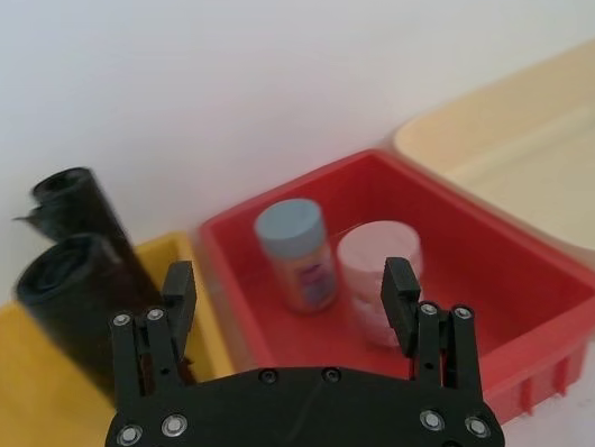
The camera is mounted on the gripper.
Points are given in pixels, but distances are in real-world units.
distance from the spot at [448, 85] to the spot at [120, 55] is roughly 11.6 inches
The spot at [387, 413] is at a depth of 4.2 inches.
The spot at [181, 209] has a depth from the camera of 14.4 inches.
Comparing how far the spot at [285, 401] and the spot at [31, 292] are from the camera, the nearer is the spot at [285, 401].
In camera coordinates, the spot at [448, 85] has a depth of 16.9 inches.
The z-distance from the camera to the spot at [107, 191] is 13.2 inches.
